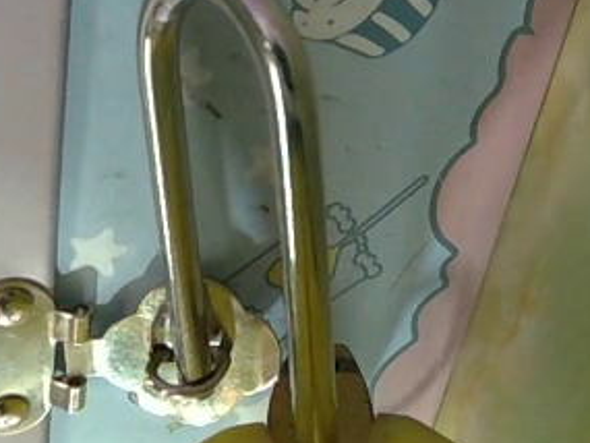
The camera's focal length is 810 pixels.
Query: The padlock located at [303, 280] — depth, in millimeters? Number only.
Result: 79
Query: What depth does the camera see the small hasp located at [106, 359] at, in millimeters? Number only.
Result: 106
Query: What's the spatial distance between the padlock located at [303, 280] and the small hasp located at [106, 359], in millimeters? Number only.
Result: 39
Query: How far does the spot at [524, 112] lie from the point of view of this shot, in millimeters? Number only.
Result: 103
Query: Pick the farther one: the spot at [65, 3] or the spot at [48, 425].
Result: spot at [48, 425]
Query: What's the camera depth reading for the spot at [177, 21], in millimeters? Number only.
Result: 80
